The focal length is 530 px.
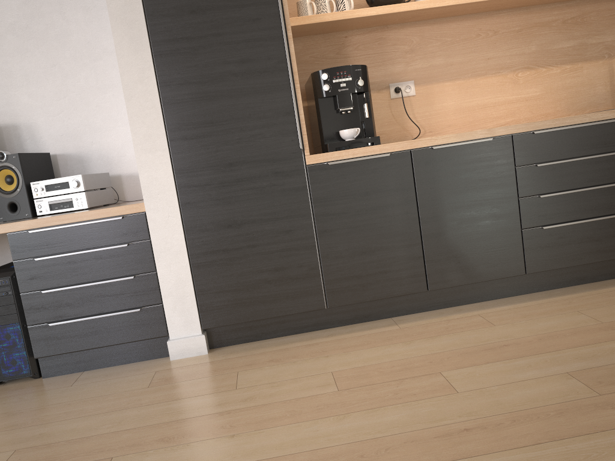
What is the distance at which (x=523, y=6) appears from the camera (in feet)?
10.0

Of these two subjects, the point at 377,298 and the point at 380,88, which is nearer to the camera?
the point at 377,298

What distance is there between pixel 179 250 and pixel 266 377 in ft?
2.41

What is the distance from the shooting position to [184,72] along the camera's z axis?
7.79ft

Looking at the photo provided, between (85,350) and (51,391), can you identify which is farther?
(85,350)

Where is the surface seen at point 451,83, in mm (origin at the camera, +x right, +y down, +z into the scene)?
(837, -854, 3085)

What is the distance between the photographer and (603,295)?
8.19ft

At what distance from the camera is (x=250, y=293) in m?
2.52

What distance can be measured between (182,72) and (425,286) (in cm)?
151

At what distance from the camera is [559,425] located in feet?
4.84

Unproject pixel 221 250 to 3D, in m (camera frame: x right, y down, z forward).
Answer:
(-0.40, 0.09, 2.48)

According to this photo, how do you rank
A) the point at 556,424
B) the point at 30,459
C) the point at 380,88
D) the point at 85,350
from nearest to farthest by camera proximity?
the point at 556,424
the point at 30,459
the point at 85,350
the point at 380,88

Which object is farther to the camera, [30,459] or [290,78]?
[290,78]

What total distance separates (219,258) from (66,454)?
1.03m

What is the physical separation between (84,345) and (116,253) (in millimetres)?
460

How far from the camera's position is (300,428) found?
65.8 inches

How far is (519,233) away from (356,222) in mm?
812

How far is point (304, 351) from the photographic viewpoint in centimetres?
235

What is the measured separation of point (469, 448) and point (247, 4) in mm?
1974

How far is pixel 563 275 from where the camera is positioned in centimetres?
270

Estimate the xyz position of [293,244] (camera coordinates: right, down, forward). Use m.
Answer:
(-0.06, 0.06, 2.51)

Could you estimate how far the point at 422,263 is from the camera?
2.57 metres

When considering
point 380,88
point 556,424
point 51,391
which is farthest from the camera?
point 380,88
